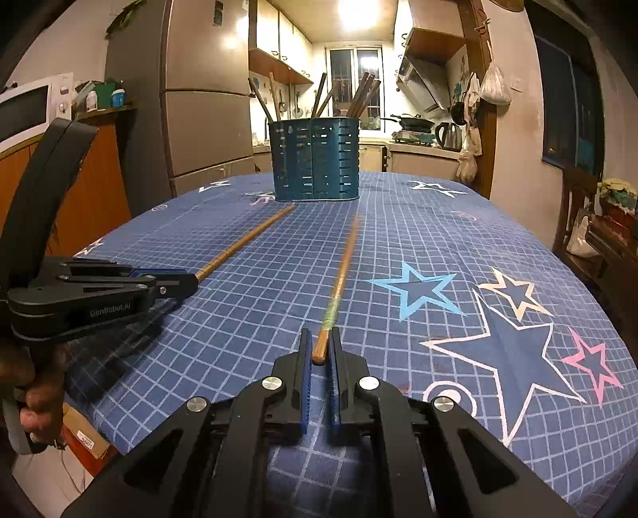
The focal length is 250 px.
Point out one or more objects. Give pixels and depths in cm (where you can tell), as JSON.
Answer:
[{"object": "ceiling lamp", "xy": [353, 12]}, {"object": "green band", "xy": [331, 309]}, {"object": "window", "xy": [354, 71]}, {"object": "fridge", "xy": [203, 104], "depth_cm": 75.4}, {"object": "green-banded chopstick", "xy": [339, 285], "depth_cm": 18.1}]

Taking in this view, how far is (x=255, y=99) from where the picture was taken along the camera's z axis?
6.828 feet

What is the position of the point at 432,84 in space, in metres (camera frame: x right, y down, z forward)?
(0.964, -1.569, 1.446)

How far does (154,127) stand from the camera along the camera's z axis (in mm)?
657

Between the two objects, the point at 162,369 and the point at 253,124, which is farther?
the point at 253,124

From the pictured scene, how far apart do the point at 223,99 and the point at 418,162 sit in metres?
1.17

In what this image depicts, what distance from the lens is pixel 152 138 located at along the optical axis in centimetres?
68.4

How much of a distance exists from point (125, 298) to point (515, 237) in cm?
40.9

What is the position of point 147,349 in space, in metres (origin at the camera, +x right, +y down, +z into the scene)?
(-0.111, 0.051, 0.126)

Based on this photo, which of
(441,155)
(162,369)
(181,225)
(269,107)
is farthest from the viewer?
(269,107)

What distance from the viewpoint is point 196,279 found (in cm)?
18.0

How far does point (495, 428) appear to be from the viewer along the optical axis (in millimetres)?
73

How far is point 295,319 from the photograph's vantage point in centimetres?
15.2

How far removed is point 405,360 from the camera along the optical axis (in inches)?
4.66

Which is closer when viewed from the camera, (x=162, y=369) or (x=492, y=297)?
(x=162, y=369)

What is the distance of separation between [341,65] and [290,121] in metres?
3.47

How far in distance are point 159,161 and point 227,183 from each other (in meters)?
0.38

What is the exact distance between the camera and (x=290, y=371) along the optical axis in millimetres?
89
